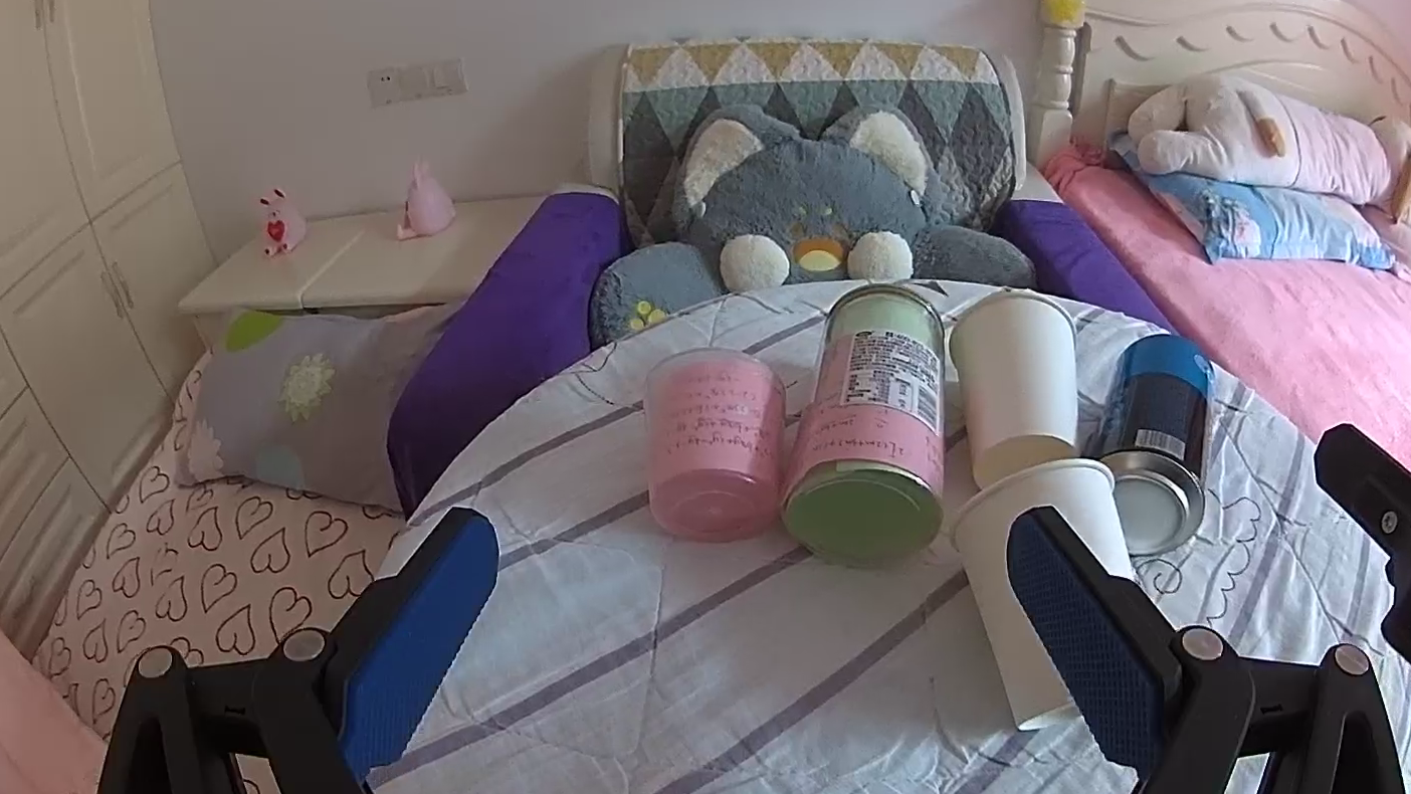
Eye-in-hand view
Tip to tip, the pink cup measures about 0.086 metres.
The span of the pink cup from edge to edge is 0.055 metres.
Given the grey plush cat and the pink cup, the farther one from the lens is the grey plush cat.
